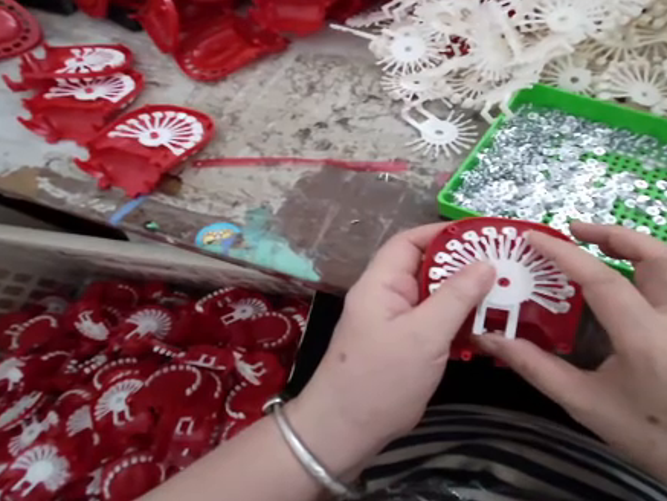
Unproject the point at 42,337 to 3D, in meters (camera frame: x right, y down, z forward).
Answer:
(-0.493, 0.183, 0.946)

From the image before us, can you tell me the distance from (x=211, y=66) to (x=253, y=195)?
18.0 cm

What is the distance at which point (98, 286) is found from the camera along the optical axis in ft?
3.23

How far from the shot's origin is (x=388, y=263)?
0.25m

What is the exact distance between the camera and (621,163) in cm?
31.6

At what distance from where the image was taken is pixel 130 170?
0.38 metres

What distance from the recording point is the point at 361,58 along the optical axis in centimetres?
39.5

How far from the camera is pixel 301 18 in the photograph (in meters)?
0.38

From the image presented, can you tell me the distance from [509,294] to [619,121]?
209mm

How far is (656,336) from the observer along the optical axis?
194 millimetres

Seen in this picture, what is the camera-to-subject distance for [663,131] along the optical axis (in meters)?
0.31

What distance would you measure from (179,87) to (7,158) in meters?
0.16

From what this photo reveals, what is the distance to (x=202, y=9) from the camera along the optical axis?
17.25 inches

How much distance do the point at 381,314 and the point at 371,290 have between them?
1.5 cm

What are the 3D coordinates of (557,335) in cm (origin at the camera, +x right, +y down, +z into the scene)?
(10.8, 5.3, 24.0)

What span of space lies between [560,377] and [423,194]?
0.573ft

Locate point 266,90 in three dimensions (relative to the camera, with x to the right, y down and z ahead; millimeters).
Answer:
(-58, -181, 397)
